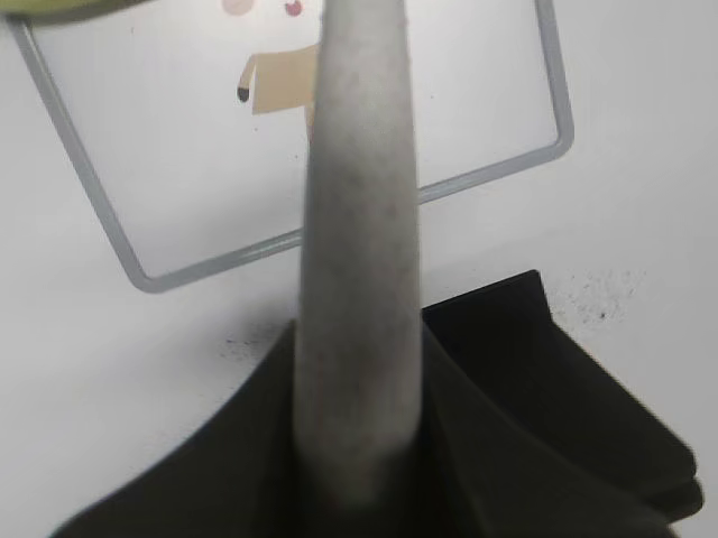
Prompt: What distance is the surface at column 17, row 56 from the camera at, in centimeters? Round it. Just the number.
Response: 24

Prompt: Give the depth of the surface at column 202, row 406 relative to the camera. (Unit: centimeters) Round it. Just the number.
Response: 29

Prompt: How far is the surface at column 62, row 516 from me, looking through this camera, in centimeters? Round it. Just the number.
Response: 31

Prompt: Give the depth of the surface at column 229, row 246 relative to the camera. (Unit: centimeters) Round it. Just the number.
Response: 26

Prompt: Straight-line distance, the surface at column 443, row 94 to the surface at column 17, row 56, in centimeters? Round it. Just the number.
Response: 19

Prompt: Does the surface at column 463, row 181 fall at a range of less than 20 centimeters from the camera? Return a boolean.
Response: False

